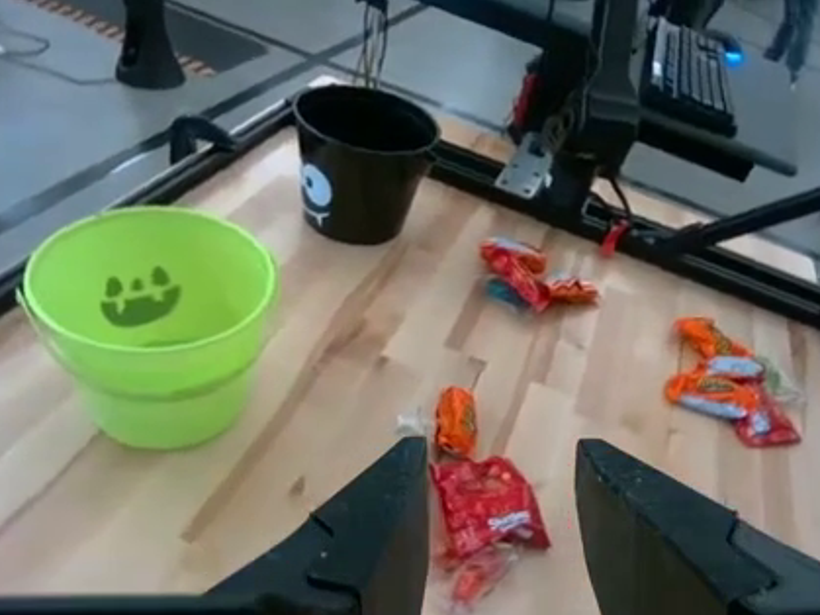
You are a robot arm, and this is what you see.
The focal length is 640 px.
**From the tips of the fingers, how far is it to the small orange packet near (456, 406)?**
Looks like 0.404m.

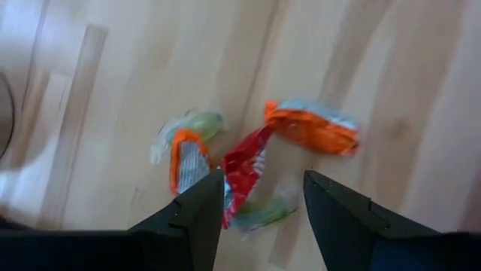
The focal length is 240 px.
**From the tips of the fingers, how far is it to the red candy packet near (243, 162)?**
Looks like 0.063m.

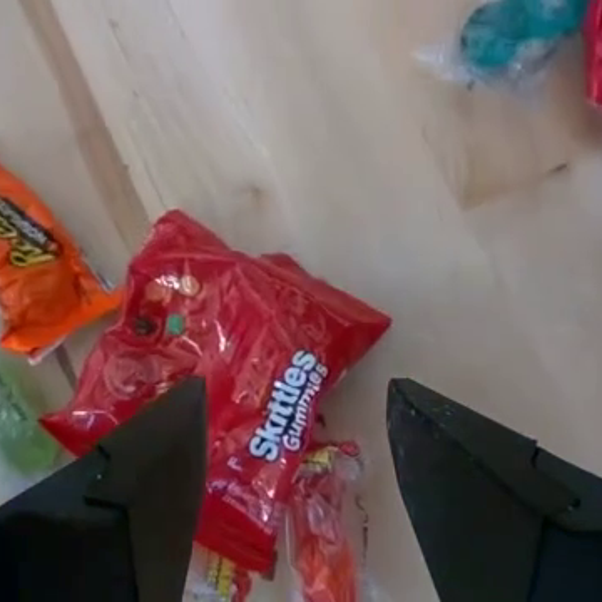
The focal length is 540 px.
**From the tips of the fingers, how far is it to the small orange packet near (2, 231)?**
Looks like 0.111m.

